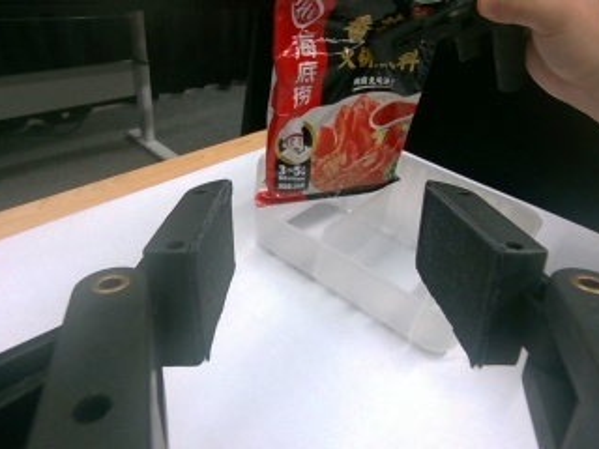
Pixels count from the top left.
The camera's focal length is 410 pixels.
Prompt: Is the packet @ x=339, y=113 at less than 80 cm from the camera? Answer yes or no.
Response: yes

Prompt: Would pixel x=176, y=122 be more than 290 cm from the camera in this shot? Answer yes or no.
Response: no

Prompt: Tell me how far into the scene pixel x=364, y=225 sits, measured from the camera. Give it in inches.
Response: 16.7 in, roughly.

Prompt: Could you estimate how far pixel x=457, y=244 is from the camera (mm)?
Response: 92 mm or so.

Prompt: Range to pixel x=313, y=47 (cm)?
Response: Approximately 31.4 cm.

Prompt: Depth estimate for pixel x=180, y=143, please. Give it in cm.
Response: Pixel x=180, y=143 sits about 197.0 cm away.

